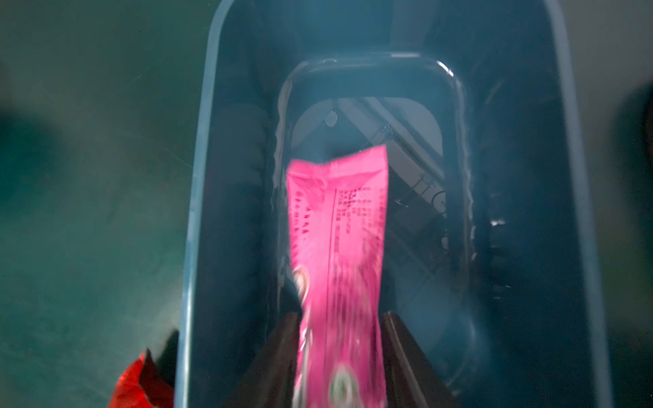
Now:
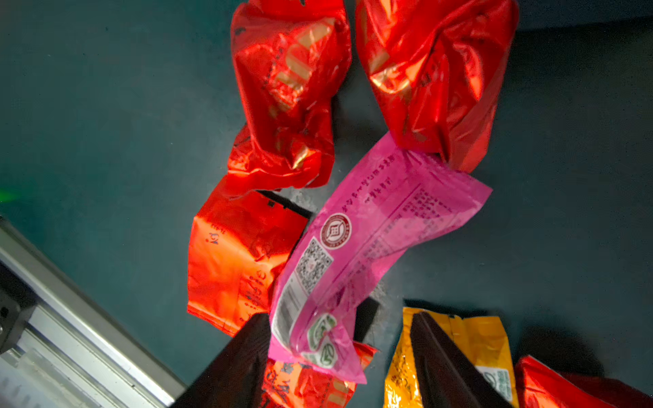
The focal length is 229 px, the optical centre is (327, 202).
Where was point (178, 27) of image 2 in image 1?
[95, 334]
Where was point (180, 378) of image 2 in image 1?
out of view
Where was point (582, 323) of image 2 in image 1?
out of view
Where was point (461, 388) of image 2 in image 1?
on the gripper
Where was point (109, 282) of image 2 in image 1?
out of view
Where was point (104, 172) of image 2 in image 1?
out of view
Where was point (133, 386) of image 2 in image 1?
out of view
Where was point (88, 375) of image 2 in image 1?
out of view
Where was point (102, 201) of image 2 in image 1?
out of view
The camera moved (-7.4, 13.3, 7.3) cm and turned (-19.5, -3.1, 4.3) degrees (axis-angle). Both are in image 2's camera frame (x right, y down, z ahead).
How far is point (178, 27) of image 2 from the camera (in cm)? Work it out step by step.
Match in image 1: (95, 334)
Lens distortion: small, but non-square pixels can throw off triangulation
Depth by eye ≈ 13.0 cm
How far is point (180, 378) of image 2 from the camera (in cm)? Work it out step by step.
Match in image 1: out of view, so can't triangulate
Depth by eye ≈ 17.8 cm
